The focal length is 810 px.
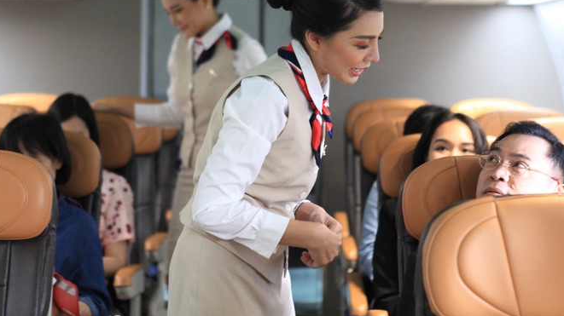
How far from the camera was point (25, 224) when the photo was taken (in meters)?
2.24

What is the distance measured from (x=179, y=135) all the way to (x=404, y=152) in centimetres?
384

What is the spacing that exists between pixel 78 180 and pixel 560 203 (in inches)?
76.3

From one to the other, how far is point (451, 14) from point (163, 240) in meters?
4.25

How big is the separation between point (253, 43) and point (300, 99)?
7.06ft

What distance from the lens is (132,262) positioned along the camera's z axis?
4.36m

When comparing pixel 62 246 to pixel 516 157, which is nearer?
pixel 516 157

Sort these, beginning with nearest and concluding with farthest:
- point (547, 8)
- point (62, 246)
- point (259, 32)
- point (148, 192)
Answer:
point (62, 246) → point (148, 192) → point (547, 8) → point (259, 32)

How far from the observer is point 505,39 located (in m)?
7.41

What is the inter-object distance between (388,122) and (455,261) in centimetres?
252

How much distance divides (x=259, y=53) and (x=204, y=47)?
28cm

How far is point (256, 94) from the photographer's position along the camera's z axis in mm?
1861

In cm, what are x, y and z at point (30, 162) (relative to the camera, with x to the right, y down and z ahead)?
(-71, 1, 228)

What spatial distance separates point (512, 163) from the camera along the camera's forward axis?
7.46 feet

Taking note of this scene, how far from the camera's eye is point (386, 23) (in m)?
7.46

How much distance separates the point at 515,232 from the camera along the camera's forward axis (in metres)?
1.76

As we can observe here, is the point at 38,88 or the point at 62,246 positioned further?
the point at 38,88

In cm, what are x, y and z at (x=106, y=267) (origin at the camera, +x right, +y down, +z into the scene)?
(-78, 48, 359)

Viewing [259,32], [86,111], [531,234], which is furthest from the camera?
[259,32]

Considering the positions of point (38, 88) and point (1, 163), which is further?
point (38, 88)

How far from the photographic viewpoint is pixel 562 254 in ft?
5.72

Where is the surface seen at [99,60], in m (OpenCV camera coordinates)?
(-1.75, -0.94, 7.75)

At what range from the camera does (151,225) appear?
15.8 ft
